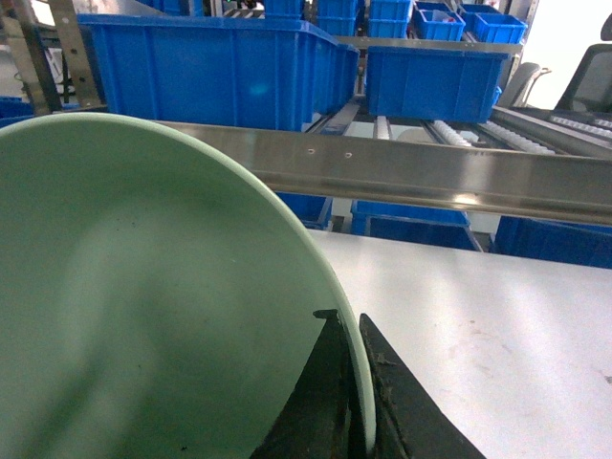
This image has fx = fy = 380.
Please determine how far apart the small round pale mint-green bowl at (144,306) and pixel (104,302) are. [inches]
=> 0.5 in
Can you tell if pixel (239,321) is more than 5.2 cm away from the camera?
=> yep
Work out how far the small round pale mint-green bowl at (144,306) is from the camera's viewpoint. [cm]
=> 12.5 cm
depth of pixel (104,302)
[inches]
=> 4.9 in
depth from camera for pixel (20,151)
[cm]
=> 7.4 cm
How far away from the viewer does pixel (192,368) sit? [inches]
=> 4.9 in
